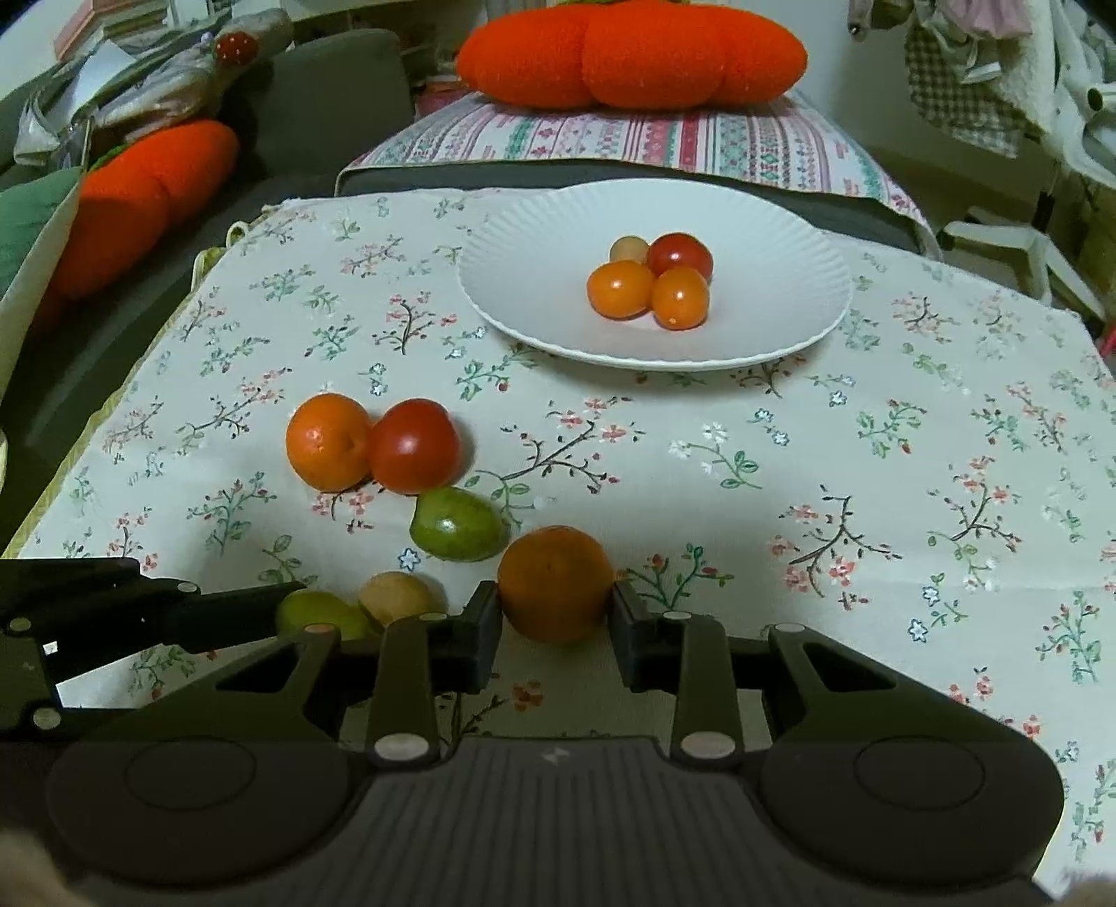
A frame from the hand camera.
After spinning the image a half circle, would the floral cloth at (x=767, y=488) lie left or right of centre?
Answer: Left
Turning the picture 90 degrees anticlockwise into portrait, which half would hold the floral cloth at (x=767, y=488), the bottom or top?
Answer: Top
